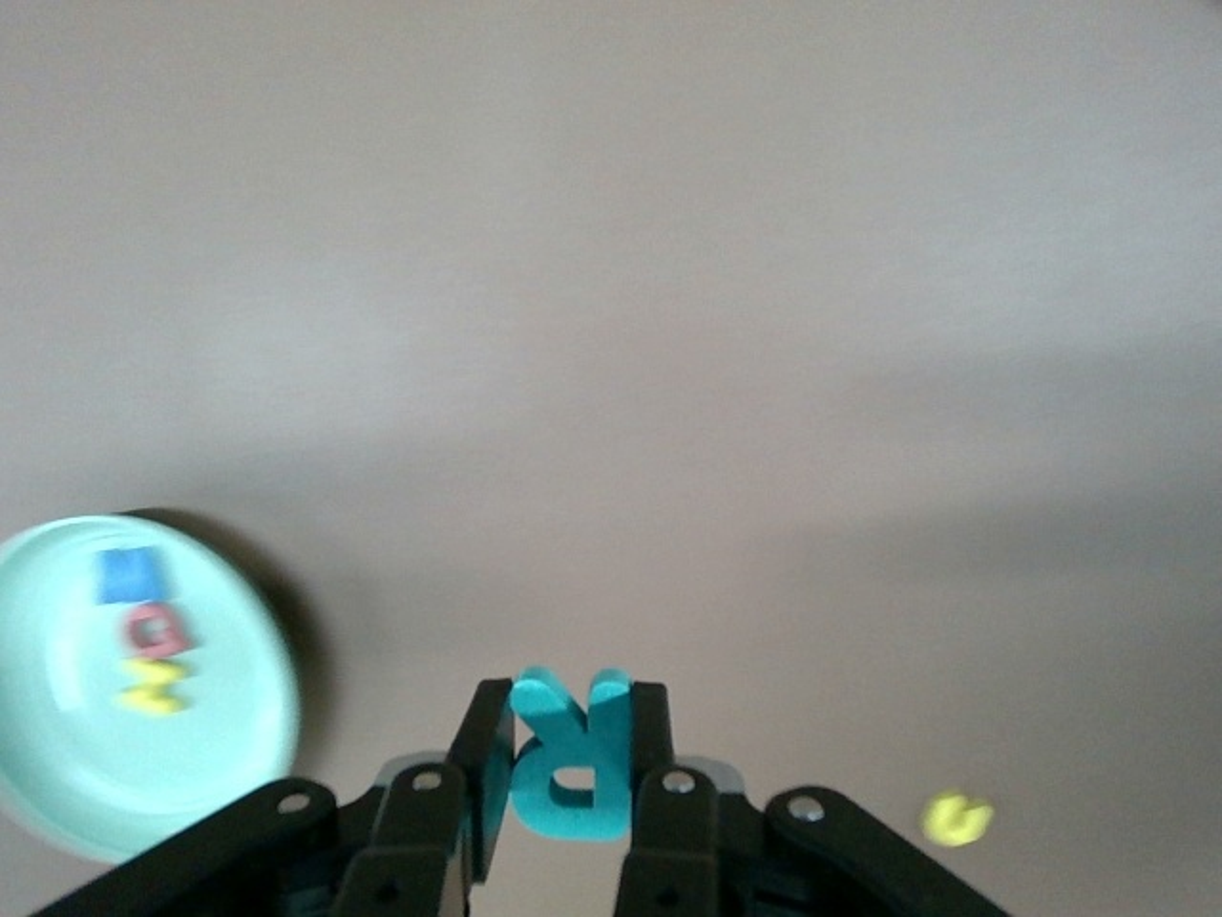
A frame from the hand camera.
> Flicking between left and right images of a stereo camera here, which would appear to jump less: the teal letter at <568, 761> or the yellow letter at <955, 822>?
The yellow letter.
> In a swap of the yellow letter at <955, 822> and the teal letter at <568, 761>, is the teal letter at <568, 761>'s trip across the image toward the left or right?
Right.
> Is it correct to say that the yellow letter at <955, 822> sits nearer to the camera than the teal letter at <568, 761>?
No.
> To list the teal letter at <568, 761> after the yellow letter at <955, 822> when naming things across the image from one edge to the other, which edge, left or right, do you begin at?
Right.
